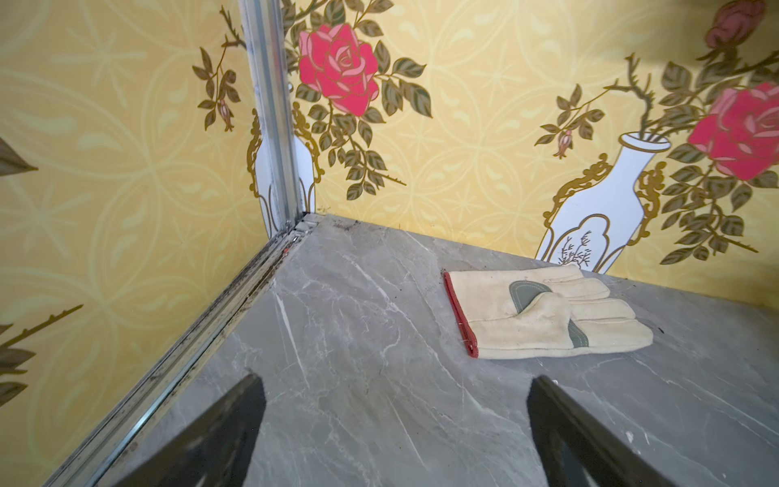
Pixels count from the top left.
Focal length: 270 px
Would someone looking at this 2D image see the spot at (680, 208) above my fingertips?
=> yes
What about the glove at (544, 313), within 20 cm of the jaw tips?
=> no
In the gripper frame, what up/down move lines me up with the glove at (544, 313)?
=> 15.5 cm down
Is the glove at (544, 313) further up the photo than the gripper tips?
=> yes
